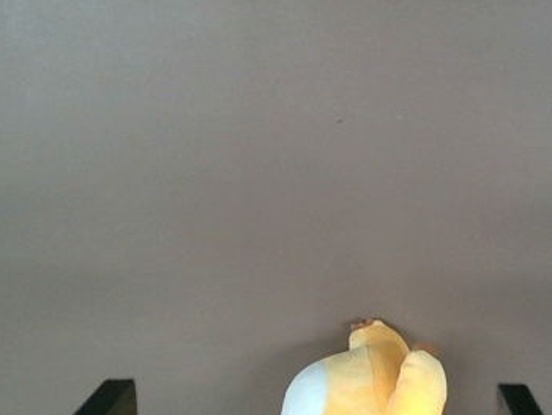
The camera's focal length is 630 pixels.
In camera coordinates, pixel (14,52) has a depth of 21.7 inches.
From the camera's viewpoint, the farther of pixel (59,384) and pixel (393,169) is pixel (59,384).
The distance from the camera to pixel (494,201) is 19.9 inches.
